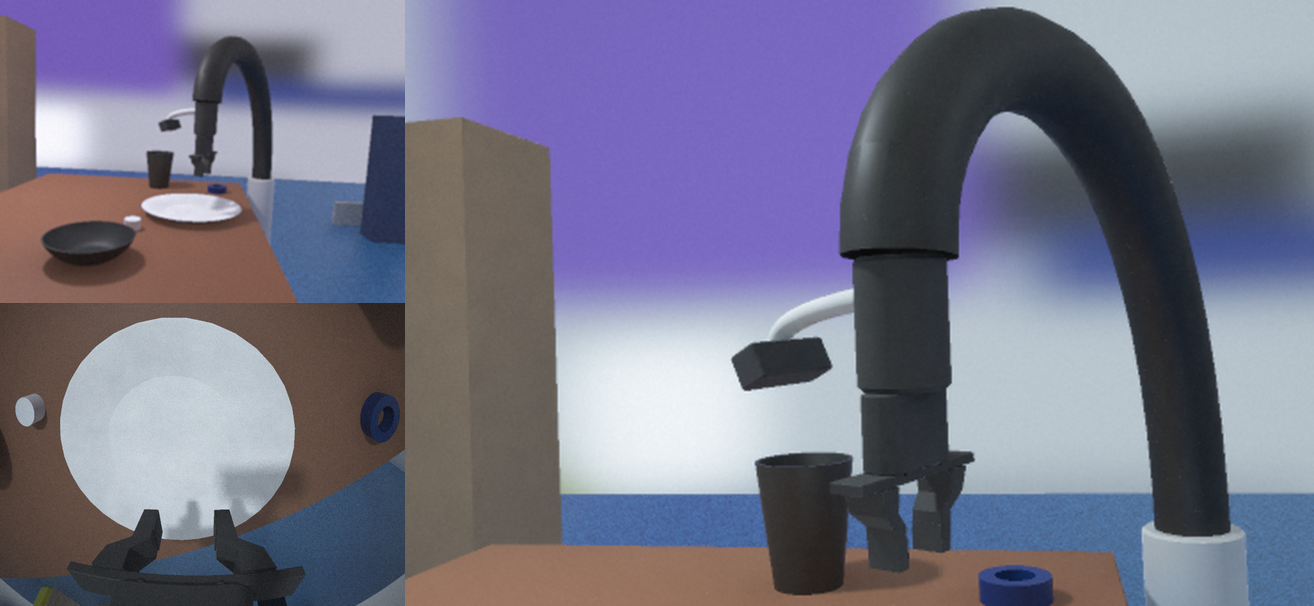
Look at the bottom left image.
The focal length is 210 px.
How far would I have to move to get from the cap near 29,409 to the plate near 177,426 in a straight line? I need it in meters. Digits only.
0.157
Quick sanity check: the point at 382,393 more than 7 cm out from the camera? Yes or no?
Yes.
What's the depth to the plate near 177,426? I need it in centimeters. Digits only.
18.7
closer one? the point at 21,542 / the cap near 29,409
cap near 29,409
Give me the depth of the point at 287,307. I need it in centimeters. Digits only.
14.3
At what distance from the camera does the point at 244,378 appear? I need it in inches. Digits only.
6.4
